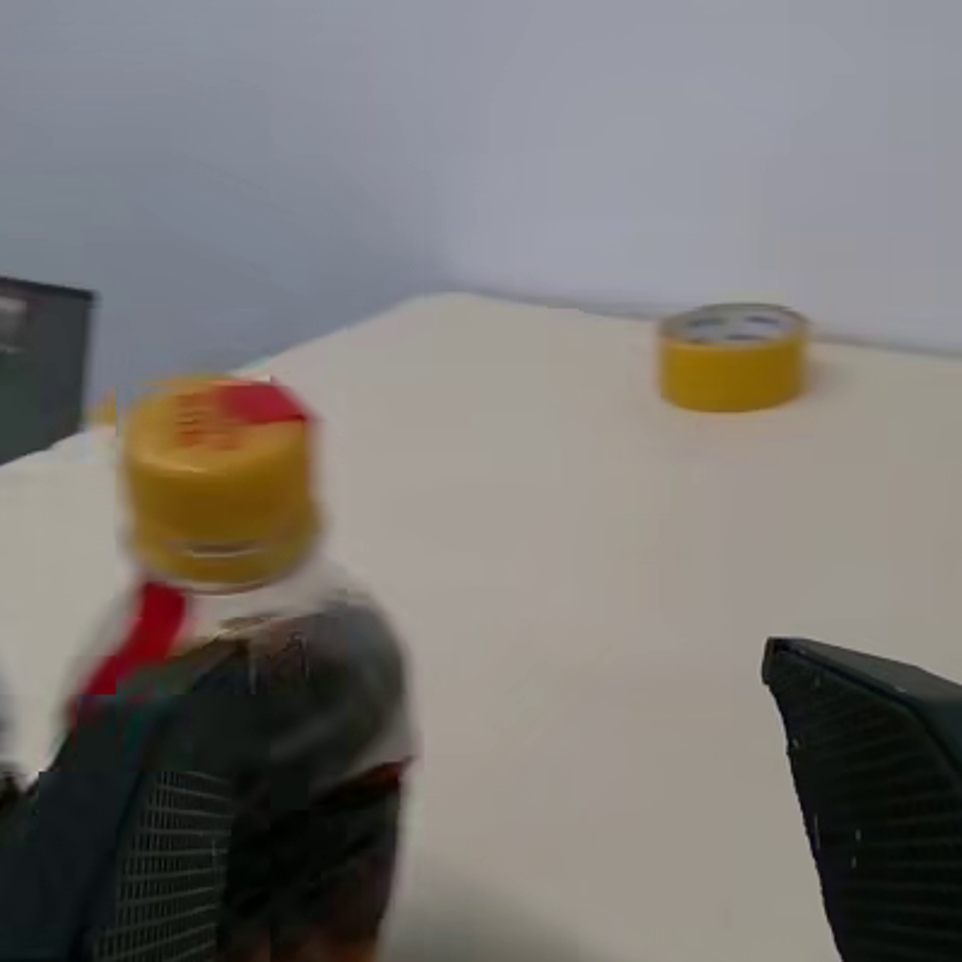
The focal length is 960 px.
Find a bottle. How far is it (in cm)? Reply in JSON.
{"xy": [223, 541], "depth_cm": 13.7}
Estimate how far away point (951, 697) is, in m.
0.078
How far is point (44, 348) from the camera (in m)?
0.913
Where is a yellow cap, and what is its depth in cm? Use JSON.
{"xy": [218, 447], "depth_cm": 13.5}
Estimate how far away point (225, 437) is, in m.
0.137
